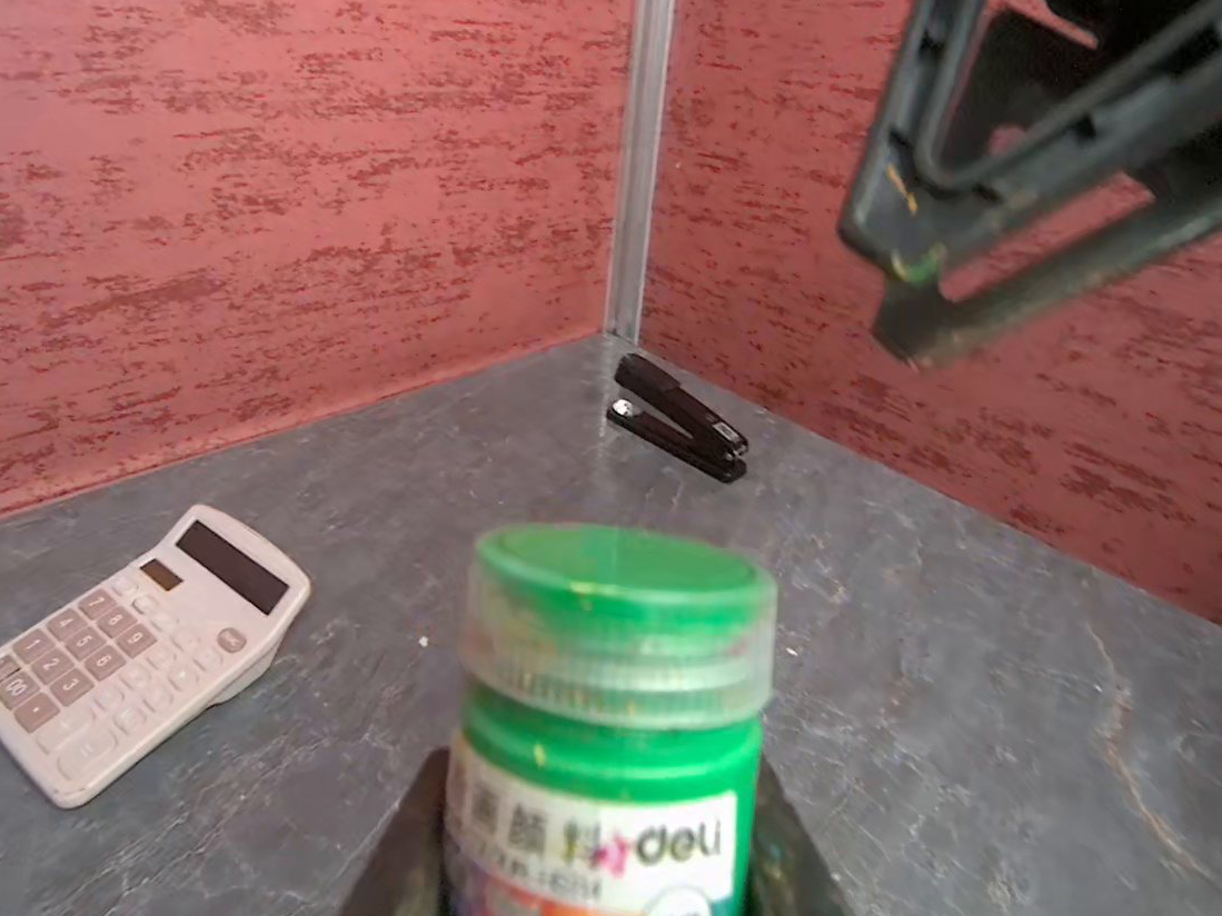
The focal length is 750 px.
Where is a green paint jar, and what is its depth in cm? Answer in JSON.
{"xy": [616, 641], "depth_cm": 6.7}
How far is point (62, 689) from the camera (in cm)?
38.7
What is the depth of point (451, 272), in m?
0.78
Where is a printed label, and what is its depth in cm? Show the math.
Location: (594, 886)
Edges: (447, 849), (735, 910)
Size in the image = √((735 − 447)² + (910 − 849)²) = 294 px
True size ≈ 2.8 cm
Distance from the camera = focal length × true size / size in the image = 750 × 2.8 / 294 = 7.1 cm
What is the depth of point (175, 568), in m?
0.46
